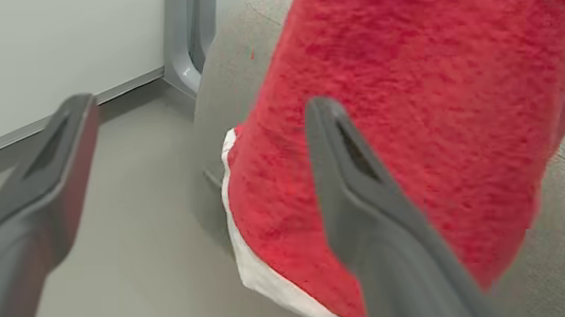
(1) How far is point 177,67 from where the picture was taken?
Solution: 861 millimeters.
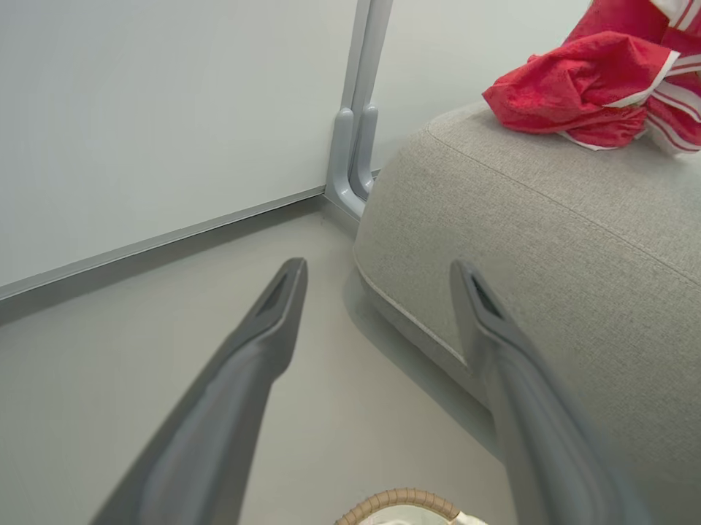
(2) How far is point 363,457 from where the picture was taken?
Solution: 446 millimeters.
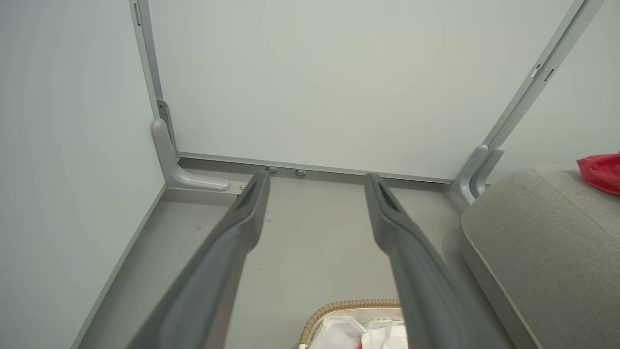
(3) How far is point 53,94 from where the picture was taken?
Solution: 257 millimeters.
